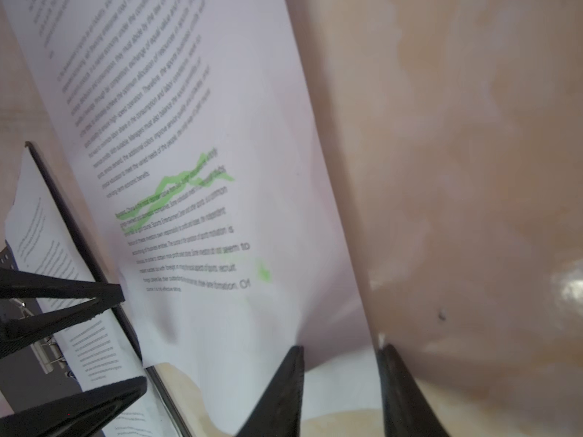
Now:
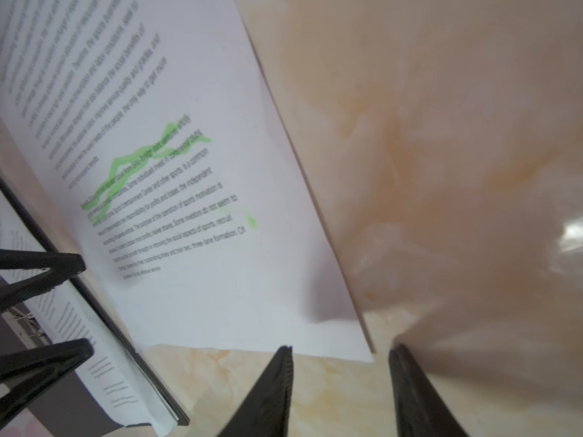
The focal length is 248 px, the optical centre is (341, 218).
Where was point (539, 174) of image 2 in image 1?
out of view
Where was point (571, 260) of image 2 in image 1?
out of view
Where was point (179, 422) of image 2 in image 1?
out of view
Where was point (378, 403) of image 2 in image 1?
out of view
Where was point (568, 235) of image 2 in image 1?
out of view
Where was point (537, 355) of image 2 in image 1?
out of view
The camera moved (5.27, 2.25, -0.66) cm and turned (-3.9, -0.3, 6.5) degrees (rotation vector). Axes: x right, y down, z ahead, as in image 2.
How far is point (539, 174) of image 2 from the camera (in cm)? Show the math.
In image 1: out of view, so can't triangulate
Depth by eye: about 5.2 cm
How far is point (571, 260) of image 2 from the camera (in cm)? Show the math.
In image 1: out of view, so can't triangulate
Depth by eye: about 5.5 cm
